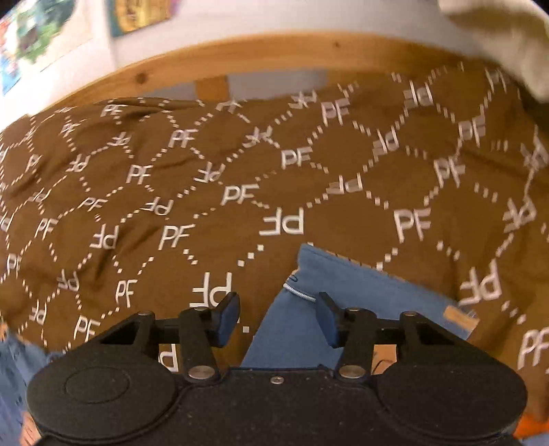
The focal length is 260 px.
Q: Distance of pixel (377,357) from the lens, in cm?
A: 15.0
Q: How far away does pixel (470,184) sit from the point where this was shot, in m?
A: 0.167
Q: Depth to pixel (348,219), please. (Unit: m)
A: 0.197
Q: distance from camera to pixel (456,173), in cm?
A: 17.8
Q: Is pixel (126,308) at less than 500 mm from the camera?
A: Yep.
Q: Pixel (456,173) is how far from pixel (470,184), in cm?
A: 1.7
